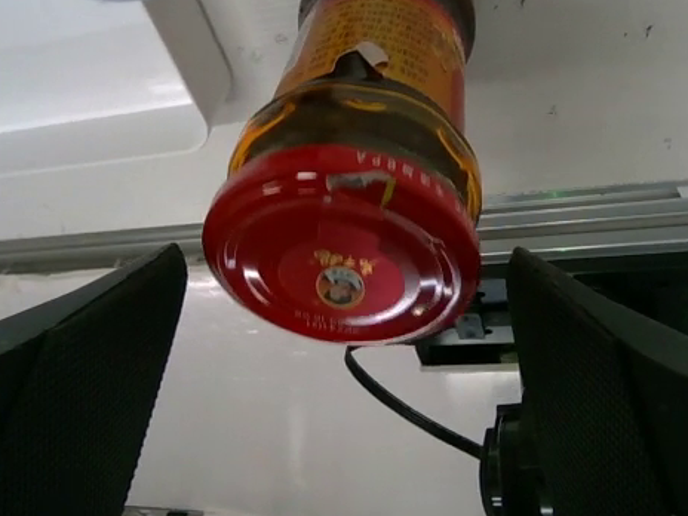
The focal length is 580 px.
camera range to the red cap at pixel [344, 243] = 12.7 cm.
